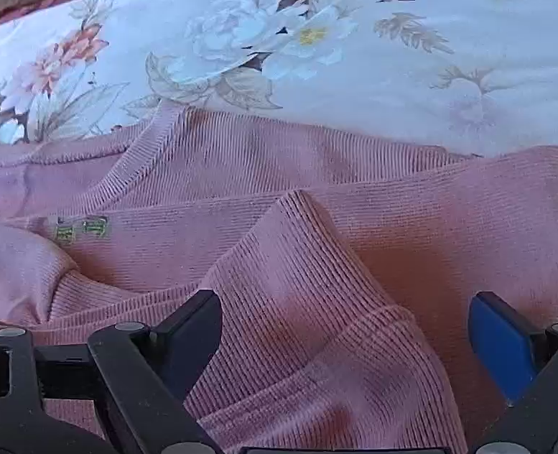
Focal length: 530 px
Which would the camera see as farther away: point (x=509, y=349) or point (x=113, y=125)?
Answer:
In terms of distance to the camera, between point (x=509, y=349) and point (x=113, y=125) the larger belongs to point (x=113, y=125).
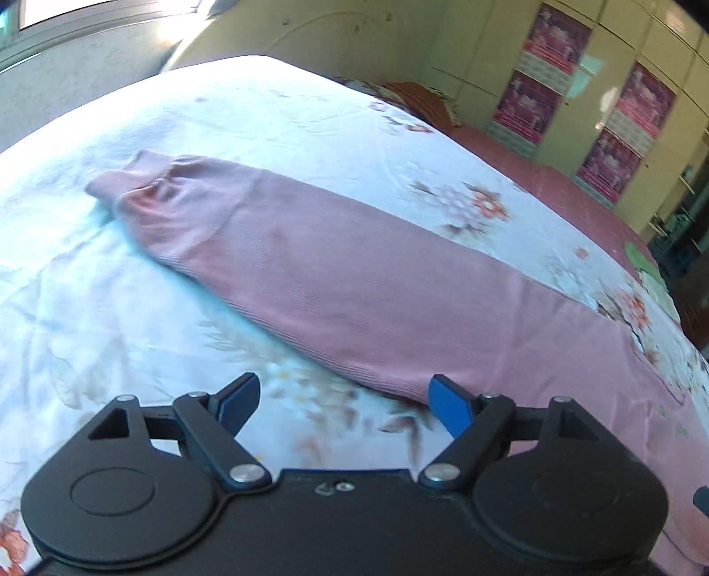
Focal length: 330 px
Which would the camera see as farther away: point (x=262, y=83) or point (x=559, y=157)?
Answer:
In terms of distance to the camera, between point (x=262, y=83) and point (x=559, y=157) the larger belongs to point (x=559, y=157).
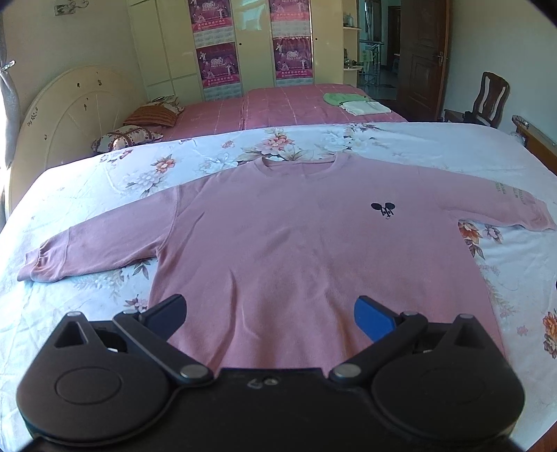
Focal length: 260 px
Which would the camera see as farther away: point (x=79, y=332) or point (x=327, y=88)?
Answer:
In terms of distance to the camera, between point (x=79, y=332) and point (x=327, y=88) the larger belongs to point (x=327, y=88).
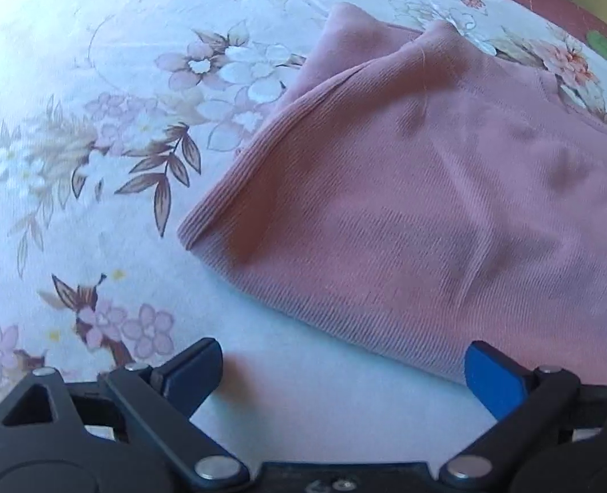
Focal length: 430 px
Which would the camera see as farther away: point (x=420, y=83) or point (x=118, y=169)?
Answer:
In terms of distance to the camera, between point (x=420, y=83) and point (x=118, y=169) the larger belongs to point (x=420, y=83).
